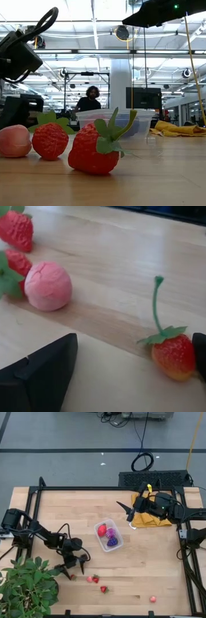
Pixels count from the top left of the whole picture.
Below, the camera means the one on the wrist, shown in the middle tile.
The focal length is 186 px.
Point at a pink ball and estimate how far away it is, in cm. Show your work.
Location: (48, 286)
Edge pixels: (48, 261), (48, 311)
Apparent span = 311 - 261 = 50 px
True span: about 3.4 cm
Depth = focal length * true span / apparent span = 186 * 3.4 / 50 = 12.6 cm
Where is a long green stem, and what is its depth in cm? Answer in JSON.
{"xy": [155, 308], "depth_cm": 13.6}
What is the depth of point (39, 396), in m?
0.066
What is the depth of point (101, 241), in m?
0.200
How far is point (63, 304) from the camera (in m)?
0.131
